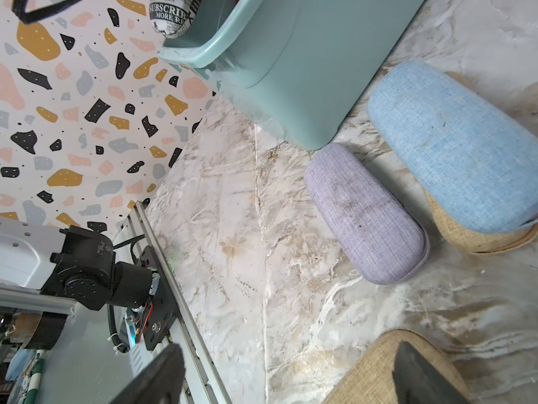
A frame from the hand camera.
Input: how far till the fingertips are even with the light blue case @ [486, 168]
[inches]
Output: Approx. 3.2 inches.
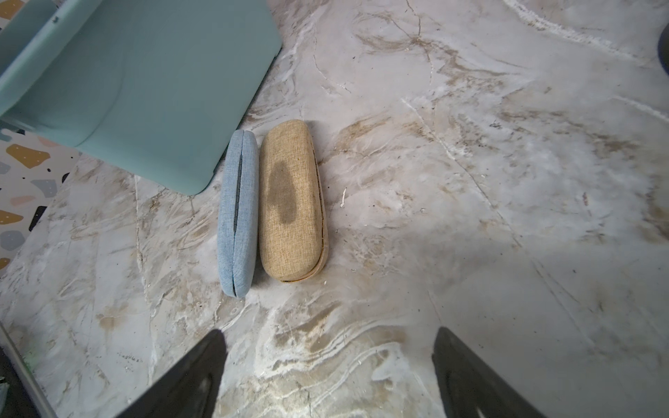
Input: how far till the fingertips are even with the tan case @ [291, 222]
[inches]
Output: Approx. 4.5 inches.
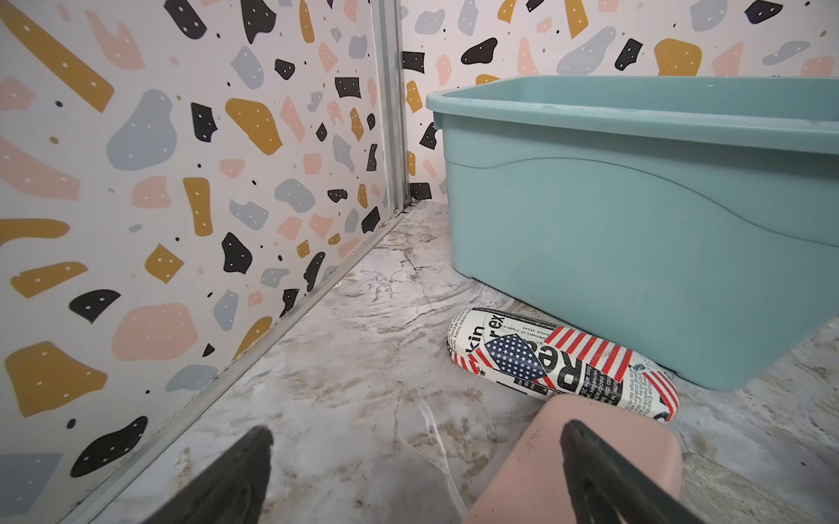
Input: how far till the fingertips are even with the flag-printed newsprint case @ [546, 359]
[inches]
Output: Approx. 3.8 inches.
